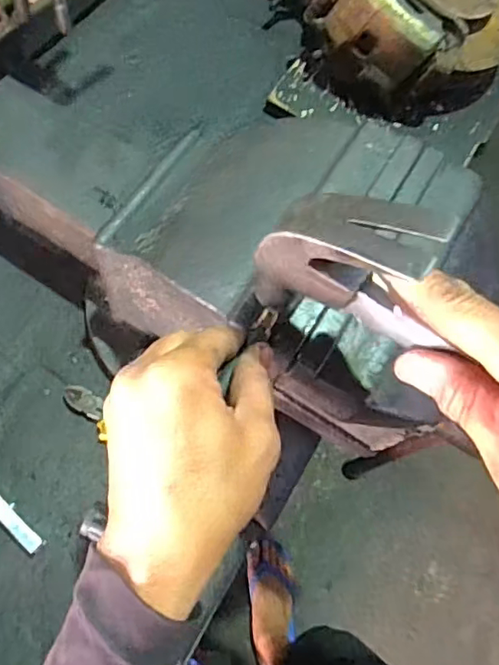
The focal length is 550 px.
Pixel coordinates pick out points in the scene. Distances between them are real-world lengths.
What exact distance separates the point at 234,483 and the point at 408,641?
4.364ft

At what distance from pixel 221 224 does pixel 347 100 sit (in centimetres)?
45.0

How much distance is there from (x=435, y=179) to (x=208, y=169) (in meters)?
0.172

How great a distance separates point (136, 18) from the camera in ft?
2.600

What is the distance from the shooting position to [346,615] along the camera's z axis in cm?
136.5

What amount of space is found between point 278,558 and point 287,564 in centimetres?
2.3

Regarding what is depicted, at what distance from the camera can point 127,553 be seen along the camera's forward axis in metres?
0.251

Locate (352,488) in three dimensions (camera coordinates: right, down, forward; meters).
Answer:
(0.241, 0.369, 1.443)

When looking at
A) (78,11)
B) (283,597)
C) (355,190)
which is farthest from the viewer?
(283,597)

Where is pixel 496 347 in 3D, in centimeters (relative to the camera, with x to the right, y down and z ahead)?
(9.2, 0.4, 22.4)

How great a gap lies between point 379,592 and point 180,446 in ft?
4.296

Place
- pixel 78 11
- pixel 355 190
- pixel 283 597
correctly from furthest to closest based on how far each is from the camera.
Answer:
pixel 283 597 > pixel 78 11 > pixel 355 190

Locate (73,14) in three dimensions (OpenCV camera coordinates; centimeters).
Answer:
(-26.7, -48.0, 76.1)

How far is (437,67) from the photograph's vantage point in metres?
0.652

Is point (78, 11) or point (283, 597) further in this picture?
point (283, 597)

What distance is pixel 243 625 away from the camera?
1.290 metres

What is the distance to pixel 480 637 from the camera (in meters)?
1.398

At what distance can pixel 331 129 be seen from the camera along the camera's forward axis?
0.414 m

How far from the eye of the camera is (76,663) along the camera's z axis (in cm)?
24.3

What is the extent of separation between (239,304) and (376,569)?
1236 millimetres

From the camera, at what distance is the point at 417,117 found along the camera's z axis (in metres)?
0.766
